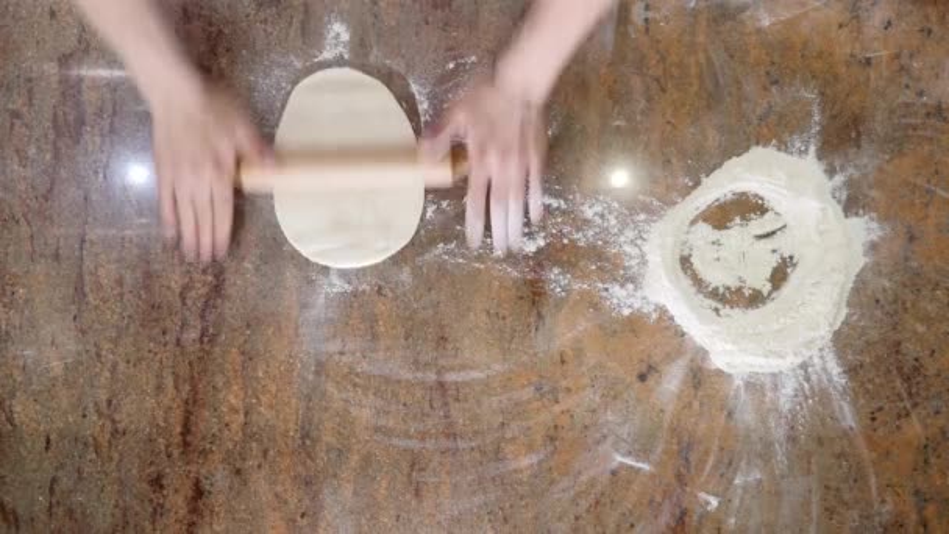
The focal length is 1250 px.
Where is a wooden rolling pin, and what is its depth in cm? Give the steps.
Location: (350, 170)
Edges: (238, 177), (467, 166)
Span in pixels = √((467 - 238)² + (177 - 166)²) = 229 px
Real span ≈ 24.5 cm
Distance = focal length · real span / span in pixels = 1250 · 24.5 / 229 = 133.7 cm
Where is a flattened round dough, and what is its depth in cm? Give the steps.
Location: (347, 211)
Edges: (337, 69), (355, 267)
Span in pixels = √((355 - 337)² + (267 - 69)²) = 199 px
Real span ≈ 21.5 cm
Distance = focal length · real span / span in pixels = 1250 · 21.5 / 199 = 135.1 cm
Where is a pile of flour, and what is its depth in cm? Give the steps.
Location: (756, 261)
Edges: (703, 345), (823, 169)
Span in pixels = √((823 - 703)² + (345 - 169)²) = 213 px
Real span ≈ 23.5 cm
Distance = focal length · real span / span in pixels = 1250 · 23.5 / 213 = 137.9 cm
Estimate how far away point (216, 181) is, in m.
1.319
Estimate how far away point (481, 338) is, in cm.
136.1
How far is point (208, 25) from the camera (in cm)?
139.0
